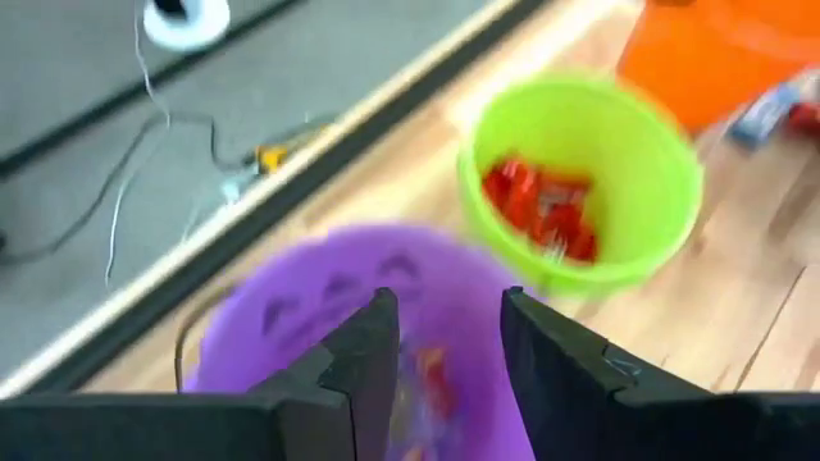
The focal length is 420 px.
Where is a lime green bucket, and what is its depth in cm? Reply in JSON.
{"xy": [570, 121], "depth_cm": 31.3}
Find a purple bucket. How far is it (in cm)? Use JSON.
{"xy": [295, 301], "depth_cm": 24.0}
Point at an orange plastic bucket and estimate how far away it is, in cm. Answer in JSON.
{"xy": [715, 50], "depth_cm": 31.0}
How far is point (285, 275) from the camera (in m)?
0.214
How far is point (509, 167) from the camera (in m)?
0.336
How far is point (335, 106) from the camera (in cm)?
139.5
